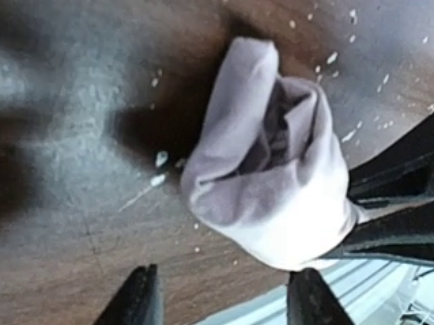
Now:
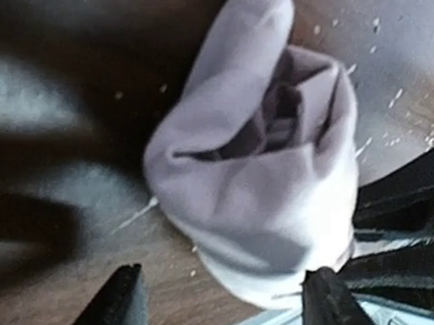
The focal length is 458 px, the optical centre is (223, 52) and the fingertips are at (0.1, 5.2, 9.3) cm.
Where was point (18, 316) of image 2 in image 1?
[42, 287]
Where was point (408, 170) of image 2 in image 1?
[395, 148]
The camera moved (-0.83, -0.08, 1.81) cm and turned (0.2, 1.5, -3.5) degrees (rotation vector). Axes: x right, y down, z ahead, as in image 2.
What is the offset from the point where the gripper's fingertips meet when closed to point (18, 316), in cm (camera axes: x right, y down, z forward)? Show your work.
Same point in image 1: (42, 287)
Lens distortion: too large to triangulate
Estimated depth ≈ 9.2 cm
Right of the camera ≈ -5.0 cm
Down from the camera ≈ 6.5 cm
Offset = (right, down, depth) - fingertips = (-5.0, 6.5, 9.2) - (0.1, 5.2, 9.3) = (-5.1, 1.3, -0.1) cm
Between the fingers? no
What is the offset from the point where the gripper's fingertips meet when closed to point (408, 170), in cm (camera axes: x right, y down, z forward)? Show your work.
Same point in image 1: (395, 148)
Lens distortion: too large to triangulate
Estimated depth ≈ 13.2 cm
Right of the camera ≈ 5.8 cm
Down from the camera ≈ 3.7 cm
Offset = (right, down, depth) - fingertips = (5.8, 3.7, 13.2) - (0.1, 5.2, 9.3) = (5.7, -1.5, 3.9) cm
Between the fingers? no
